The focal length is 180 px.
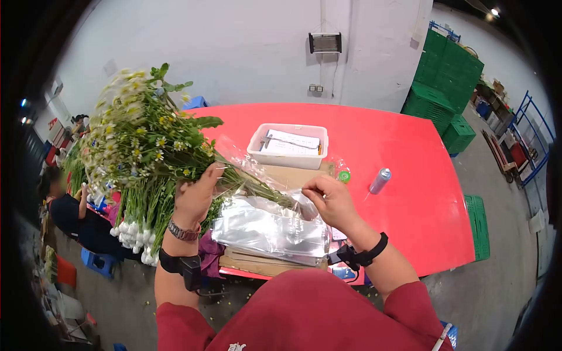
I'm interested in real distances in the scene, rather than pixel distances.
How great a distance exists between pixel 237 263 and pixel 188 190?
60.4cm

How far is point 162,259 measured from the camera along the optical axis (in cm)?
24.3

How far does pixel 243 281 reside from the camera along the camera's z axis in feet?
4.54

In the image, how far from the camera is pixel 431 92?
1526 millimetres

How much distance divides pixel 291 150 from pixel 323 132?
21.4 cm

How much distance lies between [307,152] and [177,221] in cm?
82.7

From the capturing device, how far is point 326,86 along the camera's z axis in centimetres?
202.4

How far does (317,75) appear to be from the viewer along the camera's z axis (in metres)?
1.91

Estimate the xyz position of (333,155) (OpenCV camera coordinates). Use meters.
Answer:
(0.265, -0.162, 1.003)

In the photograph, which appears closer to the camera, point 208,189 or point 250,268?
point 208,189

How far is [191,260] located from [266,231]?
51.5cm

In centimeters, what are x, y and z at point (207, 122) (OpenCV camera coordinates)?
(-12.0, -9.2, 24.5)

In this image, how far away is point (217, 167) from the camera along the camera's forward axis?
25.9 centimetres

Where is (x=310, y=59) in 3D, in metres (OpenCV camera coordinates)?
(0.276, -1.433, 1.709)

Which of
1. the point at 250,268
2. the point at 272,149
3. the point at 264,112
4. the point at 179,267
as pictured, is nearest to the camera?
the point at 179,267

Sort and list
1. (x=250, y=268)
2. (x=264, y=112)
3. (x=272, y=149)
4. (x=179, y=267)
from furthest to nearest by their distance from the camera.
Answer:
(x=264, y=112) > (x=272, y=149) > (x=250, y=268) > (x=179, y=267)

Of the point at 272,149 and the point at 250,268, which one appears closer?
the point at 250,268

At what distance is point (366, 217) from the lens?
887 millimetres

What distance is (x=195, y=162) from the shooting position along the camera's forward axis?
0.25 meters

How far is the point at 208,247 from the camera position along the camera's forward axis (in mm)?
734

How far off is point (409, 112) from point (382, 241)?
87.36 inches

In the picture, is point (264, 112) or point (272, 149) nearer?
point (272, 149)

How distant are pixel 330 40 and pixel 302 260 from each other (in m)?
2.05
